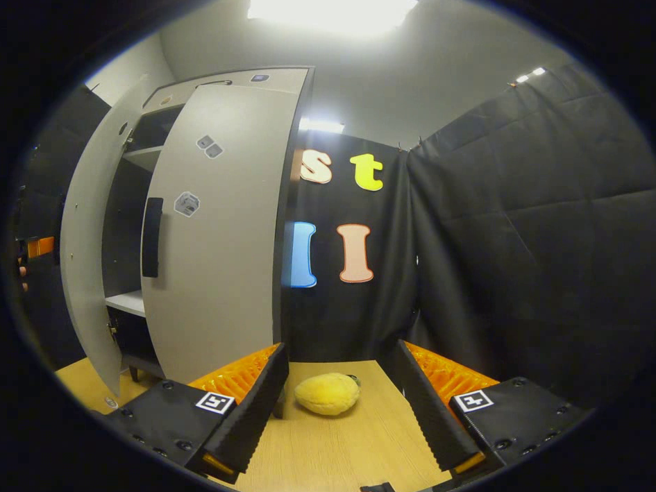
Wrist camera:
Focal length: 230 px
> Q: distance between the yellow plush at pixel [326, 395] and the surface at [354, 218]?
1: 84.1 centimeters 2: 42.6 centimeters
1
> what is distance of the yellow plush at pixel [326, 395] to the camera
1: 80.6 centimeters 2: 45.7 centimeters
2
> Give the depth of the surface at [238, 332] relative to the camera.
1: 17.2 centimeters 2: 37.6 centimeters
2
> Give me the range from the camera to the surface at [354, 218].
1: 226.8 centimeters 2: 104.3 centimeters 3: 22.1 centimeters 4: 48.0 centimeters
2
